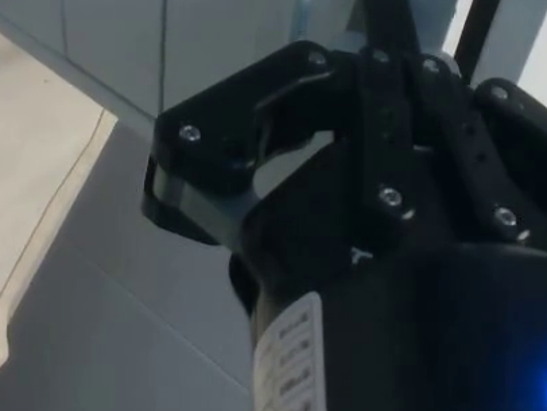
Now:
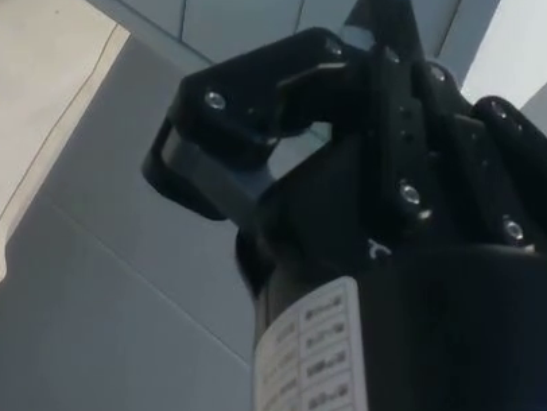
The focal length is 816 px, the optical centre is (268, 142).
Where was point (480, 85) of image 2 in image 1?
hidden
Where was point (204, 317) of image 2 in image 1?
[236, 370]
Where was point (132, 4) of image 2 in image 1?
[110, 83]
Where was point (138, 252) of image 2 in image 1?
[166, 302]
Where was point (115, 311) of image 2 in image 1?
[145, 364]
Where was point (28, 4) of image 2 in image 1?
[13, 76]
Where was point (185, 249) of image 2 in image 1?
[214, 299]
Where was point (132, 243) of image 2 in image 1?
[161, 292]
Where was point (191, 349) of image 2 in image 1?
[225, 404]
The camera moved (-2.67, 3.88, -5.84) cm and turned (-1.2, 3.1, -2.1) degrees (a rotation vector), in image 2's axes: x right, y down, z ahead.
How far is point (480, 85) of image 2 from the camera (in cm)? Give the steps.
Match in image 1: hidden, so can't triangulate
Estimated depth ~ 38.7 cm
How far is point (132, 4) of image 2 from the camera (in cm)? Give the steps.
Match in image 1: (110, 83)
Lens distortion: small
Corrected for the turn = (110, 83) rotated by (1.2, -3.1, 2.1) degrees = (66, 58)
Disparity in x = 66 - 132 = -66 px
Pixels from centre = 66 - 268 = -202 px
Depth = (focal length * move right - pixels from centre * move ahead) / disparity = (816 * (-2.67) - (-202) * (-5.84)) / (-66) = (-2178.72 - 1179.68) / (-66) = -3358.4 / (-66) = 50.9 cm
